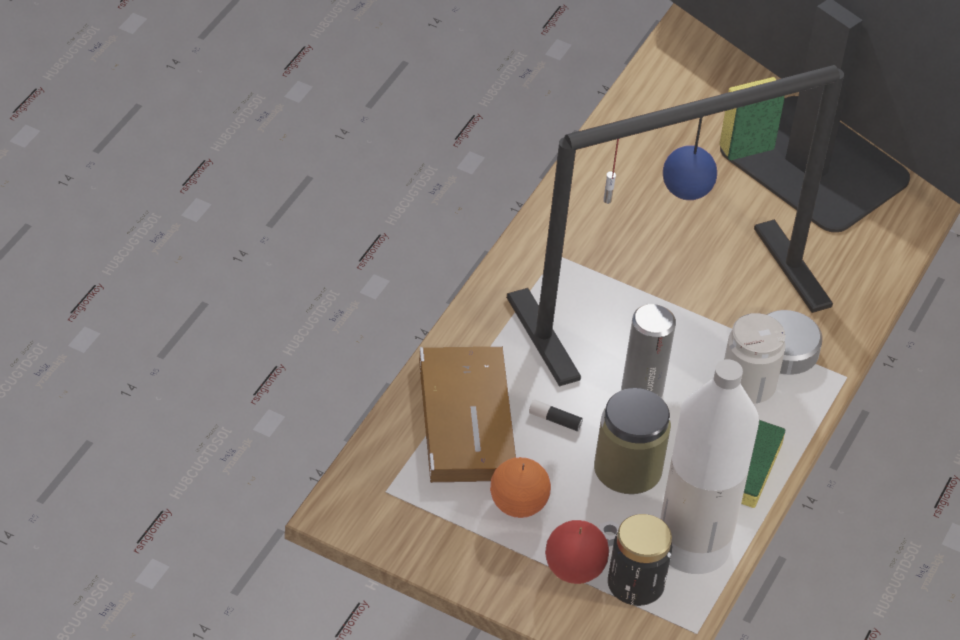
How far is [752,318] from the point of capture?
3.323 m

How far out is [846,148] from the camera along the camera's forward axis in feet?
12.050

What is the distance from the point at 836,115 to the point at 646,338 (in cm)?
49.2

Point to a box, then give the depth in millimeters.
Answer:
(465, 412), 3287 millimeters

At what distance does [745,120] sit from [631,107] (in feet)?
1.520

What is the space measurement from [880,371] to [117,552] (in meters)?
1.324

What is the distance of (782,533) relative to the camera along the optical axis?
4.352m

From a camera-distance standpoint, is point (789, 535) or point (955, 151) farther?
point (789, 535)

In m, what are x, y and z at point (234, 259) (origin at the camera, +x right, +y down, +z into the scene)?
(-0.422, -0.104, 4.678)

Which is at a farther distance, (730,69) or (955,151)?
(730,69)

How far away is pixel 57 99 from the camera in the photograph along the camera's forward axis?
4.917 m

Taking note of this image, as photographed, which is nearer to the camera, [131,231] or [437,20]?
[131,231]

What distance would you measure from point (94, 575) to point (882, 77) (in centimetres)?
150.5

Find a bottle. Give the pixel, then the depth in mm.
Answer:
(709, 471), 3039 mm

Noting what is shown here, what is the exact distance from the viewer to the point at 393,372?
178.26 inches

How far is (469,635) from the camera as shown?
4175mm

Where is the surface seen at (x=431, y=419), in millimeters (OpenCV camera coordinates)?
(-58, 120, 3276)

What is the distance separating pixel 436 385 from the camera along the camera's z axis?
10.869 ft

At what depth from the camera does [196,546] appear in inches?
167.51
